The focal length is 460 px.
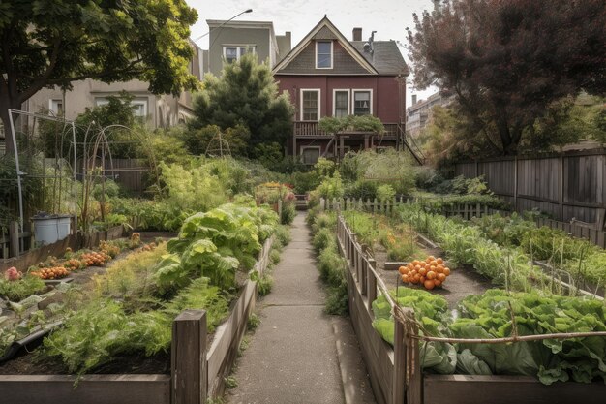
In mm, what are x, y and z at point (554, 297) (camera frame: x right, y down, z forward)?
(1767, 674, 3230)

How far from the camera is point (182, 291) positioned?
148 inches

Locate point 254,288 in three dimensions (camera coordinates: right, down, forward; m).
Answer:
(-0.60, 1.05, 5.62)

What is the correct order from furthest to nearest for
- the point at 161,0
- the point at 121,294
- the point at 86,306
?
the point at 161,0, the point at 121,294, the point at 86,306

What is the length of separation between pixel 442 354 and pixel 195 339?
4.75ft

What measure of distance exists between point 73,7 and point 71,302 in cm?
573

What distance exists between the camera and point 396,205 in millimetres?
12641

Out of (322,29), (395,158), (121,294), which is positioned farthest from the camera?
(322,29)

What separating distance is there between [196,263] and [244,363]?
3.30 feet

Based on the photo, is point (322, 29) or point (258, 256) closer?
point (258, 256)

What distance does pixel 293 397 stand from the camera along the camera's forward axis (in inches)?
136

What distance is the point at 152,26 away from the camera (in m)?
9.16

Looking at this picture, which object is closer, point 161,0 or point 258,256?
point 258,256

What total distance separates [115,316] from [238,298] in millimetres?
1451

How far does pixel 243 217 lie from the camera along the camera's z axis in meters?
5.54

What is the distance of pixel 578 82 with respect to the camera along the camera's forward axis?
1226cm

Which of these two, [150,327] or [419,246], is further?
[419,246]

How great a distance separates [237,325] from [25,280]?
115 inches

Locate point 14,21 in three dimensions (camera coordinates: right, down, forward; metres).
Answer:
(-5.43, -3.38, 8.62)

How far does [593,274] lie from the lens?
514 cm

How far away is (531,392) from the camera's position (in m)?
2.53

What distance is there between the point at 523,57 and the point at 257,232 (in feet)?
30.7

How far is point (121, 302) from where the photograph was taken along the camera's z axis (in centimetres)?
382
